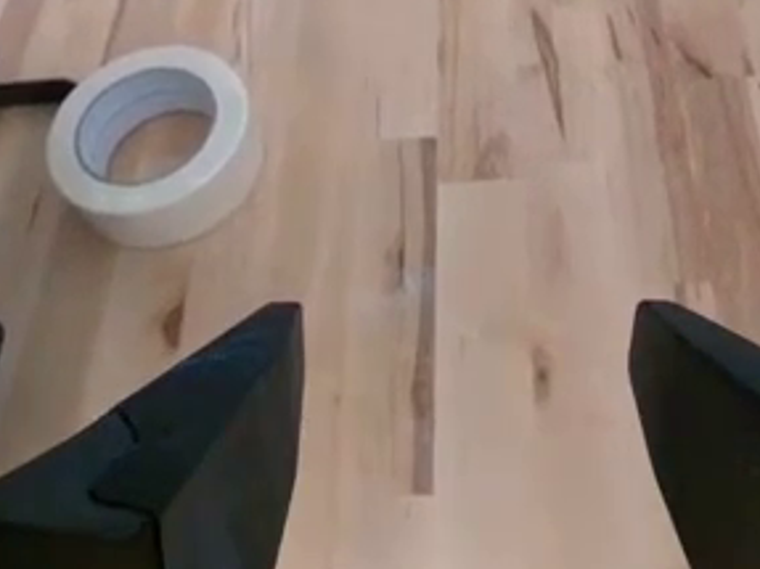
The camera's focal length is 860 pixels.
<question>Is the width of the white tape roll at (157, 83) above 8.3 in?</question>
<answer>No</answer>
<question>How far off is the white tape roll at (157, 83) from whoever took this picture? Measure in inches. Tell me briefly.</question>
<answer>I'd estimate 19.7 in.</answer>
